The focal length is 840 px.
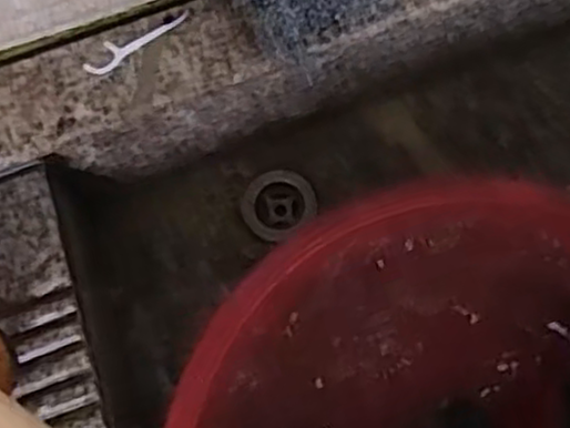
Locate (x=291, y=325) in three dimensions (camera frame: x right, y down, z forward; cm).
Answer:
(0.4, 7.1, 54.8)

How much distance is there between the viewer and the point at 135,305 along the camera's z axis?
25.44 inches

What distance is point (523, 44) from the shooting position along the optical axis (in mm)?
669

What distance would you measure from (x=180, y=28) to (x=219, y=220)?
22.3 centimetres

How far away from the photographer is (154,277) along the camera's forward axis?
0.658 metres

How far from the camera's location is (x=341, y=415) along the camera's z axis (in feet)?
1.807

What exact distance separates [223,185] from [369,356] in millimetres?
204

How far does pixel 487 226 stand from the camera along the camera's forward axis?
551mm

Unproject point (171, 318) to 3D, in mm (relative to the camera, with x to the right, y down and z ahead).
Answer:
(-86, 78, 644)

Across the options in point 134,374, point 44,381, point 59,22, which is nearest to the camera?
point 59,22

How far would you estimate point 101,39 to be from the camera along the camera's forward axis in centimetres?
49.0

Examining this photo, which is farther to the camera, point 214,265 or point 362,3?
point 214,265

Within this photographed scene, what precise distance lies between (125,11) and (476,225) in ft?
0.859

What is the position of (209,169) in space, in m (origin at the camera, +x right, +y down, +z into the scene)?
(-0.063, -0.037, 0.693)

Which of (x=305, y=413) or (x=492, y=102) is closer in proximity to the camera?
(x=305, y=413)

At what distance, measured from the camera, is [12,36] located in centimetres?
46.1

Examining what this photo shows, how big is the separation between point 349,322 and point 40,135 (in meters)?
0.230

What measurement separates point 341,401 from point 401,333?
0.059m

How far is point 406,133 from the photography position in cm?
68.2

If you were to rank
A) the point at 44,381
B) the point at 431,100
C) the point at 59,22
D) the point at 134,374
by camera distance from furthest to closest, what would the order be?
the point at 431,100, the point at 134,374, the point at 44,381, the point at 59,22

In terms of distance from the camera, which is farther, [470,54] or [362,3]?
[470,54]

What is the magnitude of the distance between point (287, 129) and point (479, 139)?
15.5 cm

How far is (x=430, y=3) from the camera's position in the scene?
1.592 ft
